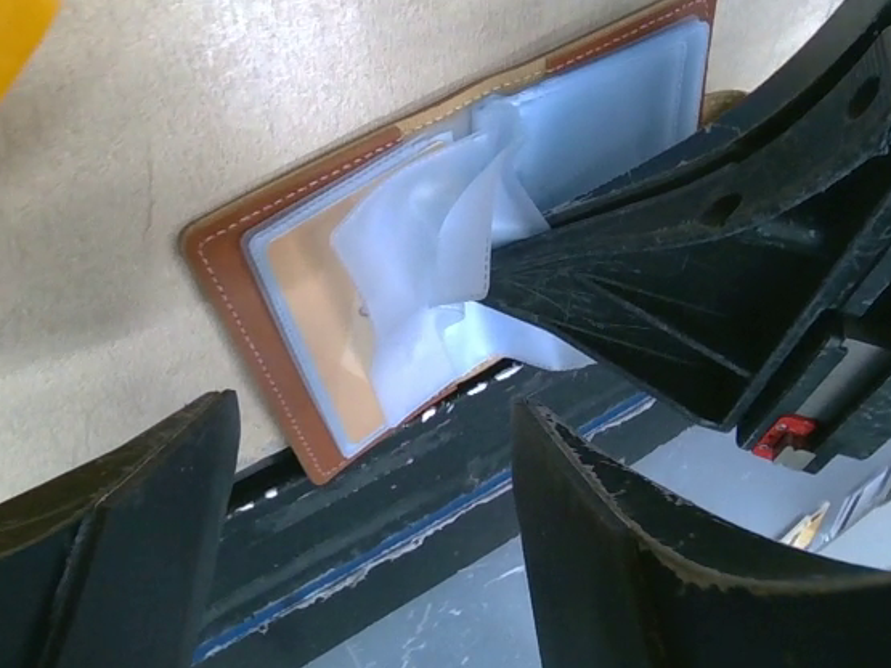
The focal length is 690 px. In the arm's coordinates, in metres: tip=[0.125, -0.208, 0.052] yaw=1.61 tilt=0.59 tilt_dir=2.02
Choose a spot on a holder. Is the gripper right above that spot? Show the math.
Holder: at (272, 325)
Spot straight below the gripper: (292, 308)
Offset right in the picture ~ -0.006 m
Offset up in the picture ~ -0.004 m
Picture right, in the arm's axes = (cos(yaw), sin(yaw)) = (cos(1.61), sin(1.61)) = (-0.039, 0.999)
Picture up, in the arm's axes = (-sin(yaw), cos(yaw)) = (-0.999, -0.039)
Move = offset right * picture right + offset up * picture up = -0.006 * (-0.039, 0.999) + (-0.004) * (-0.999, -0.039) = (0.004, -0.006) m
Goal = tip + move = (0.125, -0.208) + (0.004, -0.006) = (0.129, -0.214) m
Distance to move = sqrt(0.004**2 + (-0.006)**2) = 0.007 m
Lined up (within 0.02 m)? 0.007 < 0.02, so yes
